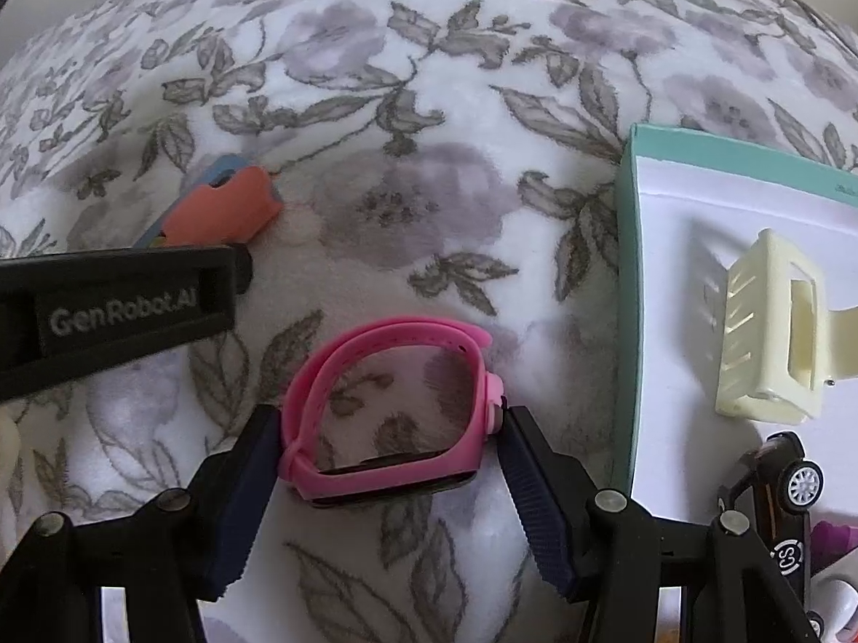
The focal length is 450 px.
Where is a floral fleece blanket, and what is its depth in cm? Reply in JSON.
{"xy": [437, 96], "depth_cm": 18.6}
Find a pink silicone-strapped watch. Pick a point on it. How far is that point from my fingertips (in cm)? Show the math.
Where the fingertips would meet: pixel (390, 418), depth: about 12.9 cm
Pink silicone-strapped watch: pixel (420, 470), depth: about 10.6 cm
Ahead = object depth - fingertip depth = 10.6 - 12.9 = -2.3 cm
Right of the fingertips: about 0.7 cm
Down from the fingertips: about 0.7 cm
Total distance = sqrt(ahead^2 + right^2 + down^2) = sqrt((-2.3)^2 + 0.7^2 + 0.7^2) = 2.5 cm
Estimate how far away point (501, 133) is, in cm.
17.0
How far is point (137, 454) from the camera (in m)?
0.146
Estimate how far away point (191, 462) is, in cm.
14.1
